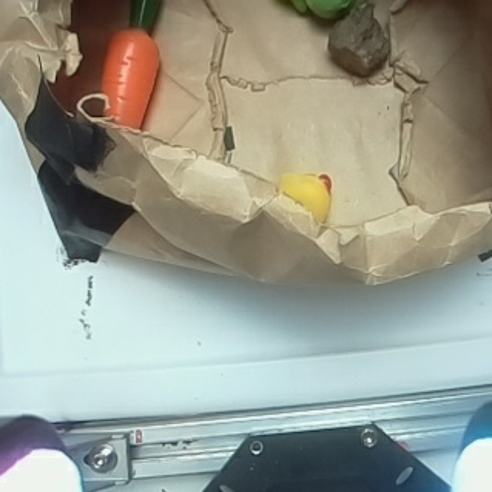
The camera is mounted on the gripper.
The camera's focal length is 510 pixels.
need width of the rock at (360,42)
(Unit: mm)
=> approximately 34 mm
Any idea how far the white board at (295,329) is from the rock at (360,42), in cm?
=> approximately 16.7 cm
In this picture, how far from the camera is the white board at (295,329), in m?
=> approximately 0.294 m
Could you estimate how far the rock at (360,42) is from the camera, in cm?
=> approximately 28.4 cm
